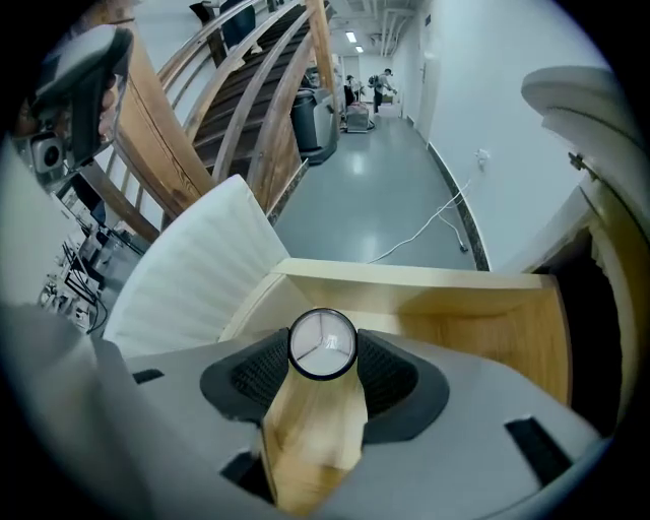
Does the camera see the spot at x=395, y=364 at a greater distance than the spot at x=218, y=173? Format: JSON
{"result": false}
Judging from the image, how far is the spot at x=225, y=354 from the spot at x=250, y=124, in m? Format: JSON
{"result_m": 1.140}
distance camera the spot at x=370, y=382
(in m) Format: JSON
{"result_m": 0.087}
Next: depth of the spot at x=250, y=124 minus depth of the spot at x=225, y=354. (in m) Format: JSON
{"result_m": 0.642}
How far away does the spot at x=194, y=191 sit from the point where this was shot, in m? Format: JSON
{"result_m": 0.358}
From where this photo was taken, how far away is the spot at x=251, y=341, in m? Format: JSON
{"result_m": 0.081}
